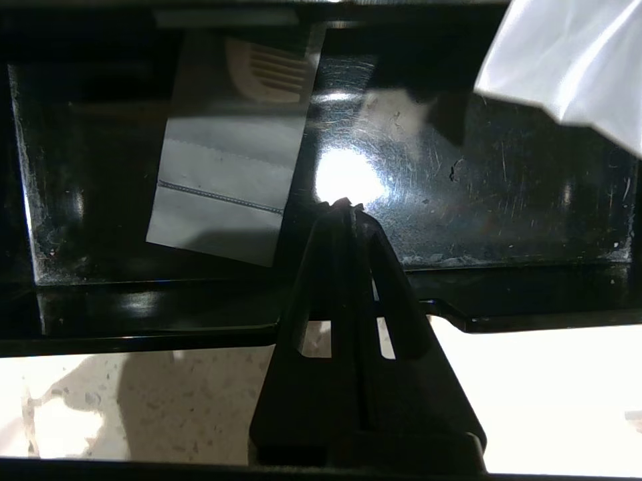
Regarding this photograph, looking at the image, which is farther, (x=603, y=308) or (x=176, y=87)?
(x=176, y=87)

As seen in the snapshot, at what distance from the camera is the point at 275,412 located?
2.77 inches

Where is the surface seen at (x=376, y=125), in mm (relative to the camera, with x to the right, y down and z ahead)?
(18, -37, 142)

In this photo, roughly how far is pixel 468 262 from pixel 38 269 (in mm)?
142

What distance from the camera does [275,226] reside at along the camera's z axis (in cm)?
14.3

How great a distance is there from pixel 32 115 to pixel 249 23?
0.237 ft

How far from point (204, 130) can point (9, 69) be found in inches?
2.28

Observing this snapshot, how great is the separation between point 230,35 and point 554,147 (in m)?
0.112

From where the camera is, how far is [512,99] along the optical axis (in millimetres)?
141

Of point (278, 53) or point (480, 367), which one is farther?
point (480, 367)

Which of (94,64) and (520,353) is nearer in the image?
(94,64)

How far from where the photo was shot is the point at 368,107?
14.1 cm

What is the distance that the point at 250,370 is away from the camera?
0.149 metres

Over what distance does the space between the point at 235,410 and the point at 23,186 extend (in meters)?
0.101

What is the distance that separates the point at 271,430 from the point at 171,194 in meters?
0.094

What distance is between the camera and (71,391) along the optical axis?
5.63 inches

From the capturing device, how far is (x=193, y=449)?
5.89 inches

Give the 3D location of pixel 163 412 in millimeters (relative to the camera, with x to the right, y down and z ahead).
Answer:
(-54, 59, 147)

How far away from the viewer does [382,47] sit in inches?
5.41

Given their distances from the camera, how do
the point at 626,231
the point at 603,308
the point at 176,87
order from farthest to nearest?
the point at 626,231, the point at 176,87, the point at 603,308

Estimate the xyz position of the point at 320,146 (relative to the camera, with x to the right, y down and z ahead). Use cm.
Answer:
(0.0, -3.0, 14.2)

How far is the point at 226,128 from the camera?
0.138 meters

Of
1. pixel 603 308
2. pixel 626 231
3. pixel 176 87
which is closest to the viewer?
pixel 603 308
